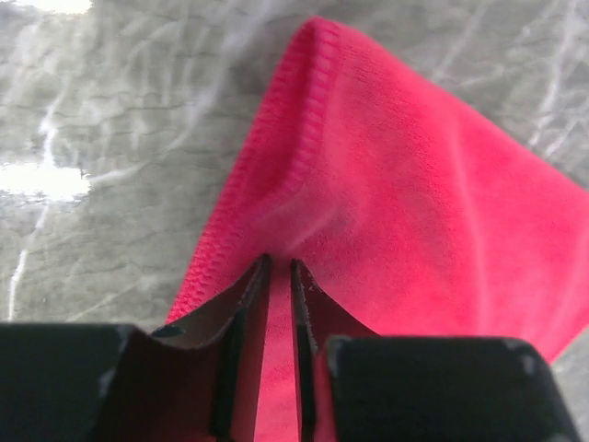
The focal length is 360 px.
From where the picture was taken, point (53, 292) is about 13.0cm away.
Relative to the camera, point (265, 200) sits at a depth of 13.5cm.
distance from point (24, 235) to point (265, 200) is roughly 8.2cm
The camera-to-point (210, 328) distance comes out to 7.7cm.
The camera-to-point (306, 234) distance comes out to 14.9cm.
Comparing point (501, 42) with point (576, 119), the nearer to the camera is point (501, 42).
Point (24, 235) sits 11.8cm from the camera.
